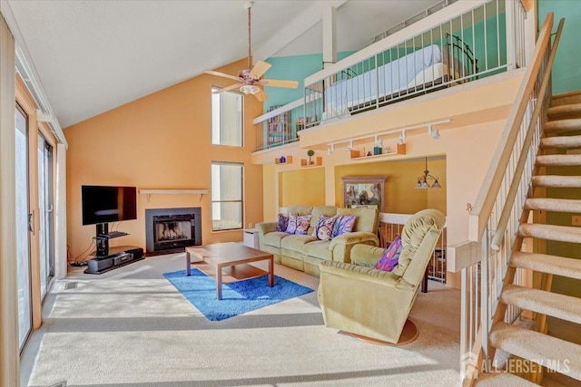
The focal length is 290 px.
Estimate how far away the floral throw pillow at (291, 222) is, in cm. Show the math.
Edges: (294, 213), (289, 234)
Real size ≈ 39.2 cm
Apparent size = √((294 − 289)² + (234 − 213)²) = 22 px
Distance from the camera = focal length × real size ÷ apparent size = 290 × 39.2 ÷ 22 = 516.7 cm
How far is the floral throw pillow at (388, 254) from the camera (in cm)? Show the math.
Edges: (400, 236), (378, 270)
Real size ≈ 38.2 cm
Apparent size = √((400 − 378)² + (270 − 236)²) = 40 px
Distance from the camera = focal length × real size ÷ apparent size = 290 × 38.2 ÷ 40 = 276.9 cm
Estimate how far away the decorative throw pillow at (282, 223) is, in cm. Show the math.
Edges: (283, 213), (280, 232)
Real size ≈ 36.2 cm
Apparent size = √((283 − 280)² + (232 − 213)²) = 19 px
Distance from the camera = focal length × real size ÷ apparent size = 290 × 36.2 ÷ 19 = 552.5 cm
